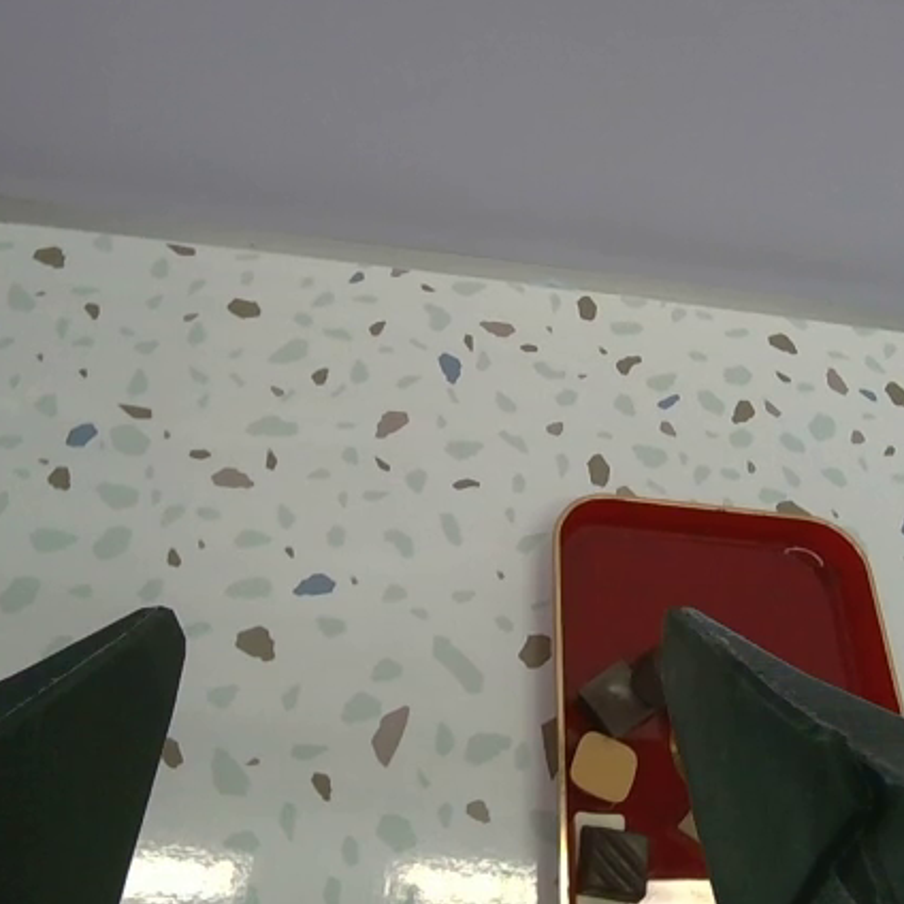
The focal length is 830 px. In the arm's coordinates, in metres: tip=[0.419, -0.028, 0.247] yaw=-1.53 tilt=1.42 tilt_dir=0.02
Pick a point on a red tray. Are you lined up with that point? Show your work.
Red tray: at (783, 578)
Where the gripper would land if it went straight down: (365, 850)
Gap right in the picture: about 0.212 m
Gap up in the picture: about 0.138 m
Picture right, in the arm's axes = (cos(yaw), sin(yaw)) = (cos(-1.53), sin(-1.53)) = (0.041, -0.999)
Picture up, in the arm's axes = (-sin(yaw), cos(yaw)) = (0.999, 0.041)
Move = gap right * picture right + gap up * picture up = 0.212 * (0.041, -0.999) + 0.138 * (0.999, 0.041) = (0.147, -0.206) m
New position = tip + move = (0.419, -0.028) + (0.147, -0.206) = (0.566, -0.234) m
Distance to move = sqrt(0.147^2 + (-0.206)^2) = 0.253 m
Lined up (within 0.02 m)? 0.253 >= 0.02, so no
